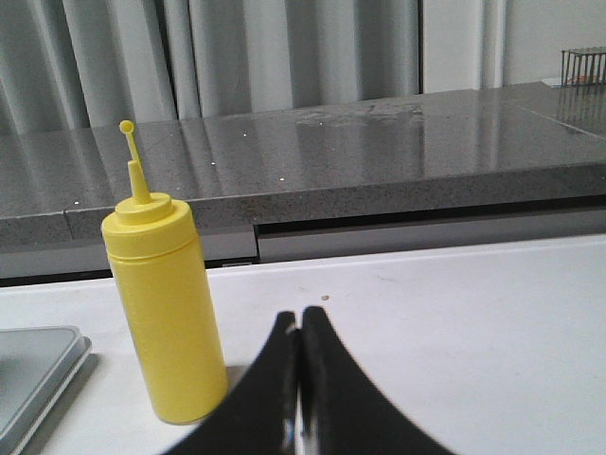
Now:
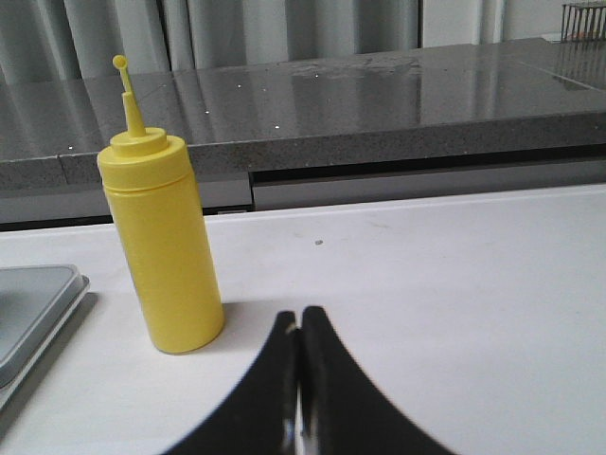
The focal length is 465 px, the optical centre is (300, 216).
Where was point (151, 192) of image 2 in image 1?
[155, 260]
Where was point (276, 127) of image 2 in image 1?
[282, 179]
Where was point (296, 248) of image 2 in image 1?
[303, 304]
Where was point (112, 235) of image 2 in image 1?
[115, 291]
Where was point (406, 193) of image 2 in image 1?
[413, 244]
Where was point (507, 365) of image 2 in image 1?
[525, 437]
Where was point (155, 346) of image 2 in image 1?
[157, 415]
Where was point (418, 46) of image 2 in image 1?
[420, 92]
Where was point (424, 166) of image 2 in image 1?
[430, 216]
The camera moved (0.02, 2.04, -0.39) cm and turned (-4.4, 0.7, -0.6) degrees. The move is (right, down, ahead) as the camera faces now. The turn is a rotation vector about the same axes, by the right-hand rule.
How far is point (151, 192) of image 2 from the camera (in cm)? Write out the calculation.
Match in image 1: (155, 260)
Lens distortion: small
Corrected for the turn = (155, 260) rotated by (4.4, -0.7, 0.6) degrees = (149, 223)
Parallax in y = 223 − 192 = 31 px
Pixels from centre = 223 − 216 = 7 px
Depth = (focal length × move down − pixels from centre × move ahead) ÷ parallax = (465 × 2.04 − 7 × (-0.39)) ÷ 31 = (948.6 − (-2.73)) ÷ 31 = 951.33 ÷ 31 = 30.7 cm
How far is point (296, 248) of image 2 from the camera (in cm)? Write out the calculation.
Match in image 1: (303, 304)
Lens distortion: small
Corrected for the turn = (303, 304) rotated by (4.4, -0.7, 0.6) degrees = (297, 267)
Parallax in y = 267 − 248 = 19 px
Pixels from centre = 267 − 216 = 51 px
Depth = (focal length × move down − pixels from centre × move ahead) ÷ parallax = (465 × 2.04 − 51 × (-0.39)) ÷ 19 = (948.6 − (-19.89)) ÷ 19 = 968.49 ÷ 19 = 51.0 cm
